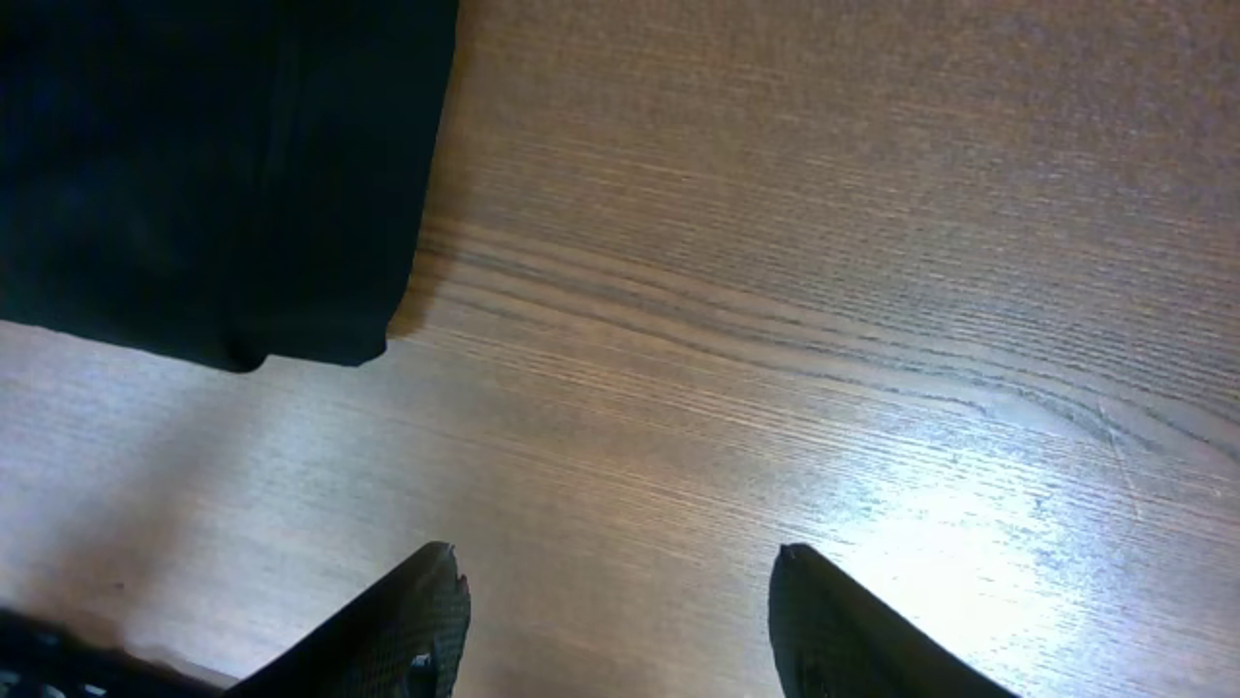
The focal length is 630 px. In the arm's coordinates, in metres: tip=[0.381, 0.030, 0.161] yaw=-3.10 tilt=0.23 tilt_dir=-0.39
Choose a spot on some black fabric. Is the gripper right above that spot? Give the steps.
Black fabric: pixel (221, 123)
Where the gripper would land: (703, 297)
Error right in the image ~ -0.192 m
Error up in the image ~ 0.066 m
Image right, in the arm's axes = (cos(yaw), sin(yaw)) = (cos(-3.10), sin(-3.10)) = (-0.999, -0.042)
Image up, in the arm's axes = (-sin(yaw), cos(yaw)) = (0.042, -0.999)
Move = error right * image right + error up * image up = -0.192 * (-0.999, -0.042) + 0.066 * (0.042, -0.999) = (0.195, -0.058) m
New position = tip + move = (0.381, 0.030) + (0.195, -0.058) = (0.576, -0.028) m
Distance to move = sqrt(0.195**2 + (-0.058)**2) = 0.203 m
Lined up (within 0.02 m)? 0.203 >= 0.02, so no
